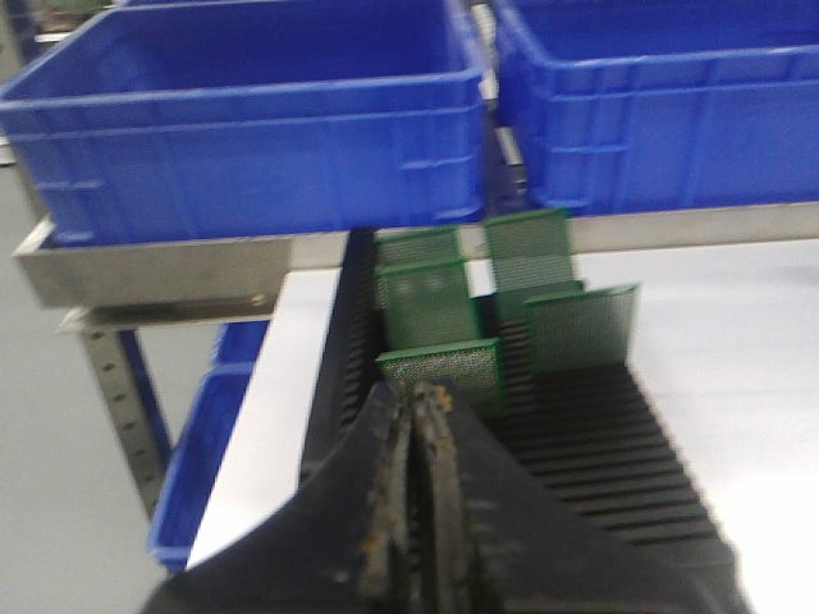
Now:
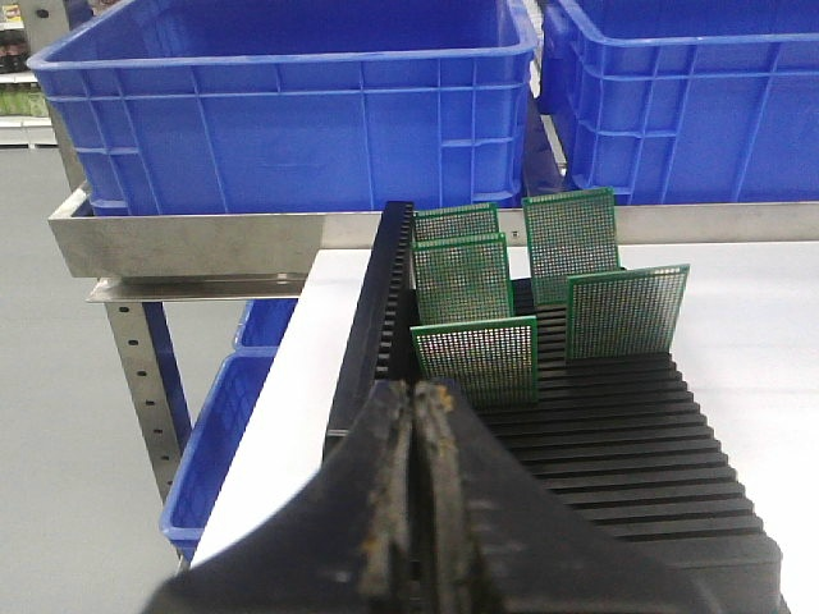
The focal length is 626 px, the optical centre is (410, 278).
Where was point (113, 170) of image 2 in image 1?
[77, 204]
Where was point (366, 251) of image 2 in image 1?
[334, 271]
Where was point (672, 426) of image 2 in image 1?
[633, 436]
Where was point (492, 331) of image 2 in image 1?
[457, 355]
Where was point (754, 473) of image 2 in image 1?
[713, 477]
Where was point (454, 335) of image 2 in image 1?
[421, 360]
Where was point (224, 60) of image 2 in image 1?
[183, 93]
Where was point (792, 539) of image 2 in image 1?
[748, 537]
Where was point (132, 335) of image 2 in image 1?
[106, 361]
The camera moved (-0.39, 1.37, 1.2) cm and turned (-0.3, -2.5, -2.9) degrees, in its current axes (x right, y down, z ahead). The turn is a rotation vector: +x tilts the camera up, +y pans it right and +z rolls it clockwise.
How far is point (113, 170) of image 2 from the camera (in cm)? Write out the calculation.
Match in image 1: (77, 204)
Lens distortion: small
Without the rotation = (77, 204) rotated by (0.3, 2.5, 2.9) degrees = (115, 187)
Parallax in y = 187 - 170 = 17 px
Pixels from centre = 187 - 278 = -91 px
Depth = (focal length * move down - pixels from centre * move ahead) / parallax = (626 * 1.37 - (-91) * 1.2) / 17 = (857.62 - (-109.2)) / 17 = 966.82 / 17 = 56.9 cm
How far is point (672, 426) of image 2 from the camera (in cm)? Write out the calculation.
Match in image 1: (633, 436)
Lens distortion: small
Without the rotation = (633, 436) rotated by (0.3, 2.5, 2.9) degrees = (656, 447)
Parallax in y = 447 - 426 = 21 px
Pixels from centre = 447 - 278 = 169 px
Depth = (focal length * move down - pixels from centre * move ahead) / parallax = (626 * 1.37 - 169 * 1.2) / 21 = (857.62 - 202.8) / 21 = 654.82 / 21 = 31.2 cm
